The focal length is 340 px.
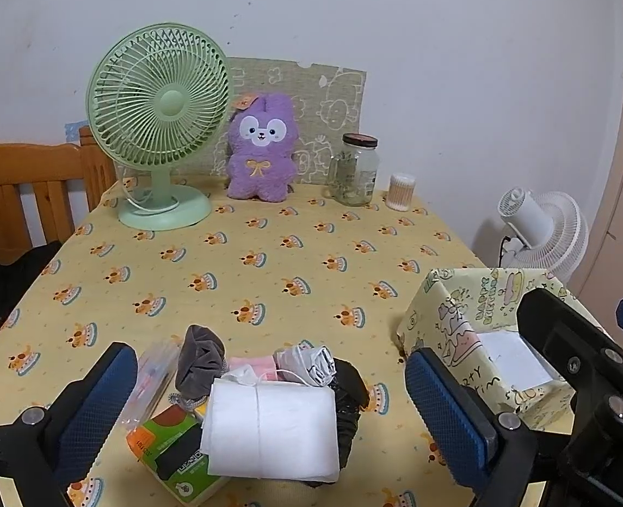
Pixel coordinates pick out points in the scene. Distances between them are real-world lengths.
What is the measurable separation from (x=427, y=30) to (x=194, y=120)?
1.913 ft

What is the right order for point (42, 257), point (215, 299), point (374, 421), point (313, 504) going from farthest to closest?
point (42, 257), point (215, 299), point (374, 421), point (313, 504)

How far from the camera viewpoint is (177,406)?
0.23 meters

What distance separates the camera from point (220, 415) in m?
0.19

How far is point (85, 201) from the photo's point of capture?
667 mm

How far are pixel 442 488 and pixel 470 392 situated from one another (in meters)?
0.20

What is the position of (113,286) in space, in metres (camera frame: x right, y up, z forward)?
(-0.245, -0.043, 0.366)

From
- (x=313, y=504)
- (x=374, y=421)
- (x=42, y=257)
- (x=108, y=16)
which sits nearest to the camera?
(x=313, y=504)

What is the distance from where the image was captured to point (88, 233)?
461mm

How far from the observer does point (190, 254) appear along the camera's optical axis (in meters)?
0.46

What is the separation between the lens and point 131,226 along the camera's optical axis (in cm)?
50.1

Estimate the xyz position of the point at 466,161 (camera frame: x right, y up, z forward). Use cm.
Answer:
(41.9, 24.1, 80.8)

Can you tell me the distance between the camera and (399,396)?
0.29 meters

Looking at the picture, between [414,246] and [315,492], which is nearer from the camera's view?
[315,492]

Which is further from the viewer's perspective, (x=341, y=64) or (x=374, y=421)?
(x=341, y=64)

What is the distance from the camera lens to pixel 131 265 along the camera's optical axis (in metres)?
0.41

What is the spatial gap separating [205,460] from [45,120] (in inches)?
31.31

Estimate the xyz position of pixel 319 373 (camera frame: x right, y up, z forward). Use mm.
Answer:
(7, -84, 227)

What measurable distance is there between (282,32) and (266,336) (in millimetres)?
597

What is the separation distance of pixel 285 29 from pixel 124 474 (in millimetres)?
756

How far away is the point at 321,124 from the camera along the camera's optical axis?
2.323 feet

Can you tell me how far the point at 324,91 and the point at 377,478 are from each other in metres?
0.69

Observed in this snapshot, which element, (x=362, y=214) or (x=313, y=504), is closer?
(x=313, y=504)
